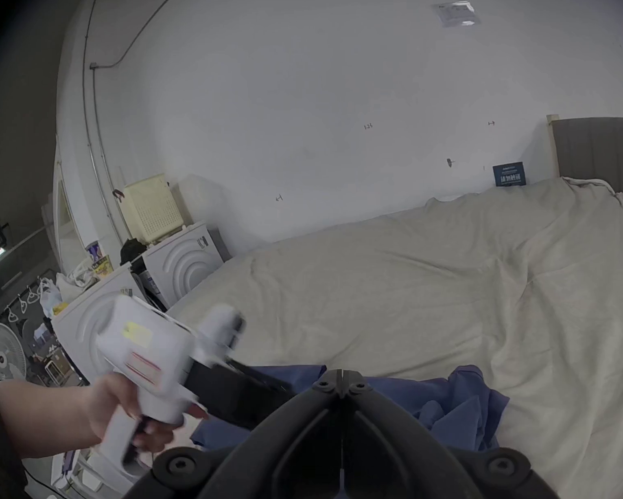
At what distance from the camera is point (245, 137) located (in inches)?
52.50

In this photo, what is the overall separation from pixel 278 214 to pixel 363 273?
3.201 feet

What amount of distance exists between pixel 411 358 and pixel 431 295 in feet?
0.500

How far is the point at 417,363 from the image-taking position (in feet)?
0.925

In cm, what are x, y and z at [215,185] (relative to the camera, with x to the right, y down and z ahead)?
(-70.3, -46.7, 158.1)

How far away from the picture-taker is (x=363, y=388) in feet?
0.268

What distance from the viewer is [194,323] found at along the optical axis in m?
0.755

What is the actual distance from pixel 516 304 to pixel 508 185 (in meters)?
0.974

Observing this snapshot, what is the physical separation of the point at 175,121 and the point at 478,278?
211.2 cm

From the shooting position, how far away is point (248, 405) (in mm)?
135

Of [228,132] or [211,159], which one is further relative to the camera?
[211,159]

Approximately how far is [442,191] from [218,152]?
1421 millimetres

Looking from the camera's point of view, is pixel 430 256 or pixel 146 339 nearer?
pixel 146 339

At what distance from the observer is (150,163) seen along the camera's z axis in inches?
70.32

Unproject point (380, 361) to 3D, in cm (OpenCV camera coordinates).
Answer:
(10.4, 17.2, 31.6)

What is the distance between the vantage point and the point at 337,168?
120.2 centimetres

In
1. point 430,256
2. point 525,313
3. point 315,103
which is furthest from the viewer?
point 315,103

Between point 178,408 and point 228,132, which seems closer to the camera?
point 178,408

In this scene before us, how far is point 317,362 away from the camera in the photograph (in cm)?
36.8

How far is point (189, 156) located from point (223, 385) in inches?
73.84

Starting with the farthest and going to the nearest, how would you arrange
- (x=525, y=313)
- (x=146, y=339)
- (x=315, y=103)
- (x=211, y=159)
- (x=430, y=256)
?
1. (x=211, y=159)
2. (x=315, y=103)
3. (x=430, y=256)
4. (x=525, y=313)
5. (x=146, y=339)

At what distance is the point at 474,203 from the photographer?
76.8 cm

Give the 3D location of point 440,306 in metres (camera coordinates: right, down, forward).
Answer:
(0.231, 0.101, 0.363)
